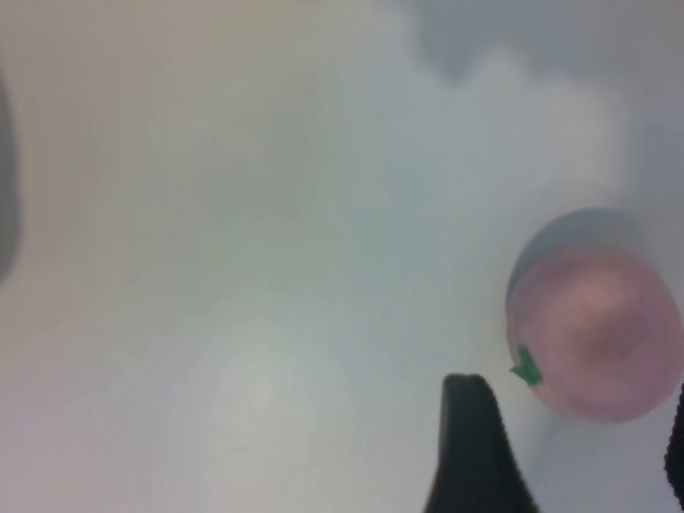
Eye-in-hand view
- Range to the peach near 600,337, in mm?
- approximately 210 mm
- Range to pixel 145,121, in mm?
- approximately 249 mm
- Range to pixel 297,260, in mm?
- approximately 254 mm
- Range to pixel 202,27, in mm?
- approximately 245 mm
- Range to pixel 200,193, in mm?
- approximately 251 mm
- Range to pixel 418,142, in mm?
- approximately 249 mm
